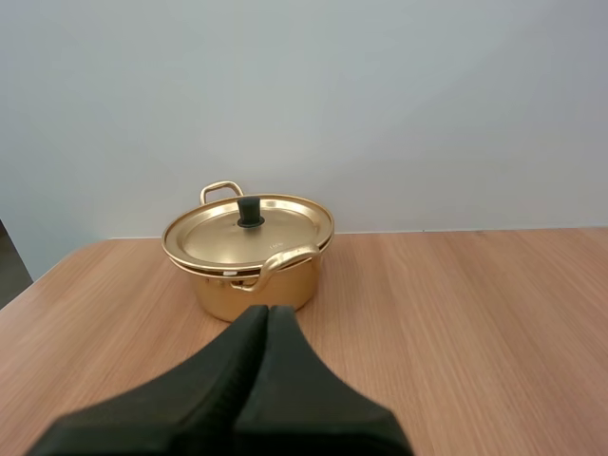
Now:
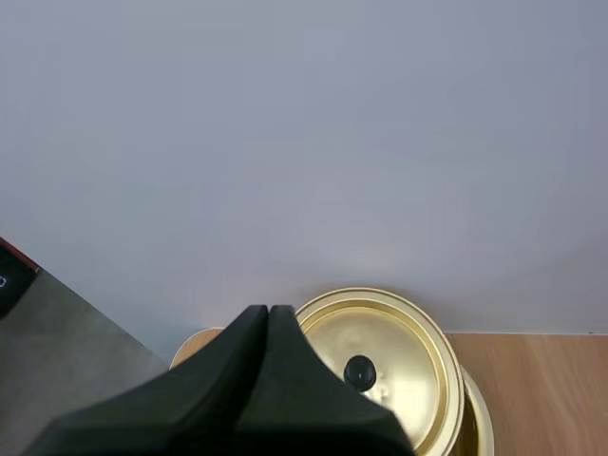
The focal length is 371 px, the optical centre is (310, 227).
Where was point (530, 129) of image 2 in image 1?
[355, 14]
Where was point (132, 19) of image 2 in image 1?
out of view
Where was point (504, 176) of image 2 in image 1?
[345, 52]
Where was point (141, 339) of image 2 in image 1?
[25, 262]
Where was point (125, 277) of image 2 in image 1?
[41, 156]
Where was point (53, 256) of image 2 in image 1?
out of view
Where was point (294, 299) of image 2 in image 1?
[195, 190]
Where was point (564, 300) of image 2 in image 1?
[400, 189]
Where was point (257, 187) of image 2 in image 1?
[183, 48]
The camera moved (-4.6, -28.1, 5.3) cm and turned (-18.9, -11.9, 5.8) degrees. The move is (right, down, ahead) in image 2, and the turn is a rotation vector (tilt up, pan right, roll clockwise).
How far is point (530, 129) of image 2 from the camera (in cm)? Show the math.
In image 1: (355, 14)
Lens distortion: small
Without the rotation = (355, 14) rotated by (18.9, 11.9, -5.8) degrees = (427, -226)
Parallax in y = -226 − 129 = -355 px
Pixels from centre = -226 − 227 = -453 px
Depth = (focal length × move down − pixels from centre × move ahead) ÷ parallax = (371 × (-28.1) − (-453) × 5.3) ÷ (-355) = (-10425.1 − (-2400.9)) ÷ (-355) = -8024.2 ÷ (-355) = 22.6 cm
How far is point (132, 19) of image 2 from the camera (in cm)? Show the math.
In image 1: out of view, so can't triangulate
Estimated depth ≈ 20.3 cm
